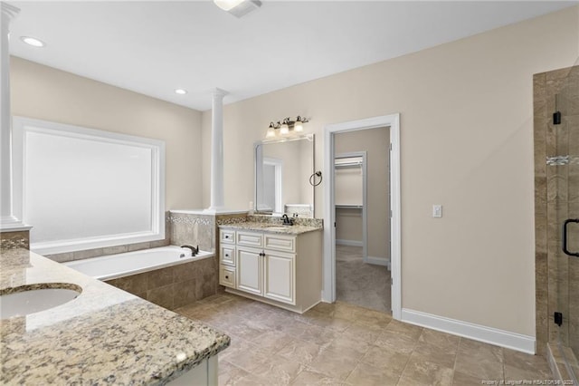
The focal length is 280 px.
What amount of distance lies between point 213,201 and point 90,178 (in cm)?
152

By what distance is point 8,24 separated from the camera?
6.88 feet

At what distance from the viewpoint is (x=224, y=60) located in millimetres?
2965

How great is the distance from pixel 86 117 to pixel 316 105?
9.12 ft

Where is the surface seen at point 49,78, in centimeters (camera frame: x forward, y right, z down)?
(310, -265, -126)

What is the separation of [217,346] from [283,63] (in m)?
2.93

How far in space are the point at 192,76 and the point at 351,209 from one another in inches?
160

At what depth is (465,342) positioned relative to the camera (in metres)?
2.39

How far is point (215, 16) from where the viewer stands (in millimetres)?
2254

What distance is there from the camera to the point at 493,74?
7.87ft

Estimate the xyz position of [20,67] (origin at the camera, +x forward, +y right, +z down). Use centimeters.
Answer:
(291, -279, -130)

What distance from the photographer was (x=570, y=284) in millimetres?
2012

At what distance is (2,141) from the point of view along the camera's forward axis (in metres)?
2.03

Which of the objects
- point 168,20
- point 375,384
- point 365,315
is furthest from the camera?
point 365,315

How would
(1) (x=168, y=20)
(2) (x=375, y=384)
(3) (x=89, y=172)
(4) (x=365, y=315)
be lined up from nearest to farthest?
(2) (x=375, y=384)
(1) (x=168, y=20)
(4) (x=365, y=315)
(3) (x=89, y=172)

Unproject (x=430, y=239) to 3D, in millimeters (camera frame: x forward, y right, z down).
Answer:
(2693, 1350, 447)

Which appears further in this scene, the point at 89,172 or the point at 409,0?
the point at 89,172

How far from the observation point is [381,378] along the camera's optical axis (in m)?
1.95

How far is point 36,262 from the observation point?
1.55 m

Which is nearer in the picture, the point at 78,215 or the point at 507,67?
the point at 507,67

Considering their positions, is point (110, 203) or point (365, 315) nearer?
point (365, 315)

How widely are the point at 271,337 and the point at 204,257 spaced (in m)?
1.43

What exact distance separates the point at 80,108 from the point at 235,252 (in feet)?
8.25
